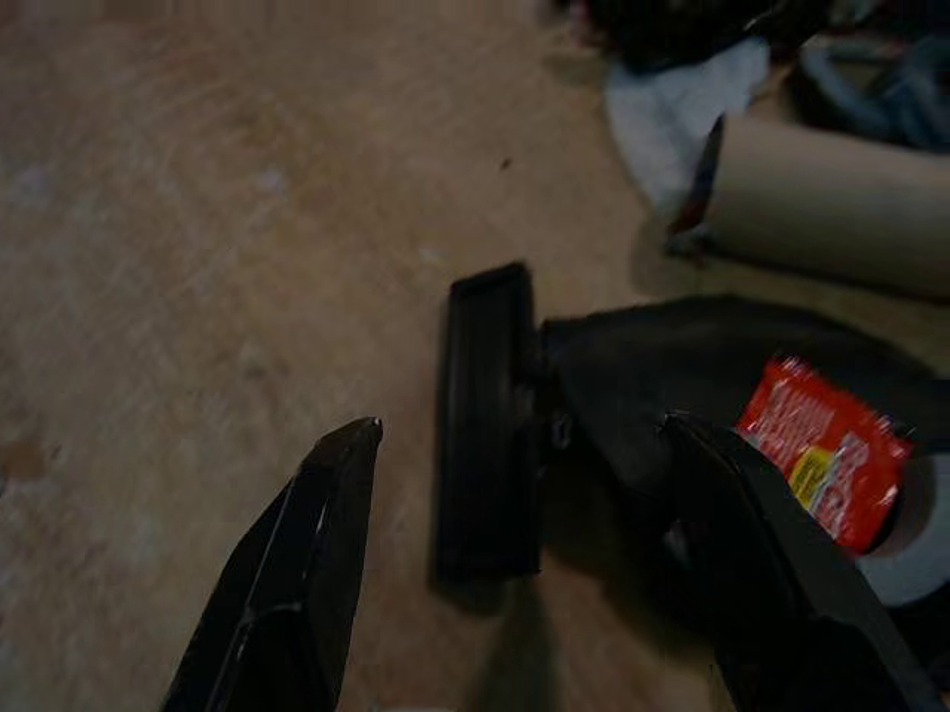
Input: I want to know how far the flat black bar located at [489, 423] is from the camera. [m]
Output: 0.137 metres
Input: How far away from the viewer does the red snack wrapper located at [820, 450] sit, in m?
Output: 0.128 metres
